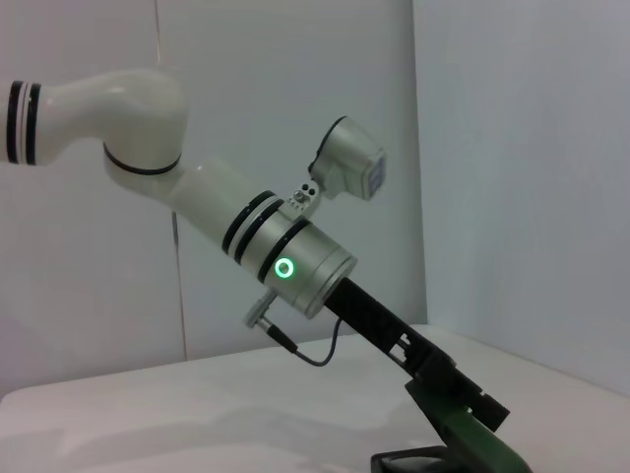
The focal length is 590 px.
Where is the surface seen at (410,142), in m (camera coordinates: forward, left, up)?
(0.896, -0.134, 0.145)

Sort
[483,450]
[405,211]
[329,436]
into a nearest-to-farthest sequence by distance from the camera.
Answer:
1. [483,450]
2. [329,436]
3. [405,211]

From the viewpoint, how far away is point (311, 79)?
2.720 feet

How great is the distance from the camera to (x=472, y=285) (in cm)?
81.4

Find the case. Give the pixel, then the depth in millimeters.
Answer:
(482, 444), 377 millimeters

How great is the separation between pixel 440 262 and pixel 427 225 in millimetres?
60

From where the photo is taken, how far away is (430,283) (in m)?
0.907

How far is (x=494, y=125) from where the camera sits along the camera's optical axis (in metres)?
0.728

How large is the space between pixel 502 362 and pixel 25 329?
0.588m

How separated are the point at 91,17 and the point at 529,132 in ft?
1.749

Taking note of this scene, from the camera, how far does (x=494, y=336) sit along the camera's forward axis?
78.9 centimetres

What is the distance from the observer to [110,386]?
72.8 cm

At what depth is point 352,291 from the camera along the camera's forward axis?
429mm

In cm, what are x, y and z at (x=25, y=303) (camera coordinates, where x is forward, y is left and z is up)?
(73.5, 36.2, -7.8)

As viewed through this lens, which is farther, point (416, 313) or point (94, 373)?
point (416, 313)

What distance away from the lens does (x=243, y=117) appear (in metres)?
0.803

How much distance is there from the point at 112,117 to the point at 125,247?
0.410m

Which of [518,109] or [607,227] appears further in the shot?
[518,109]
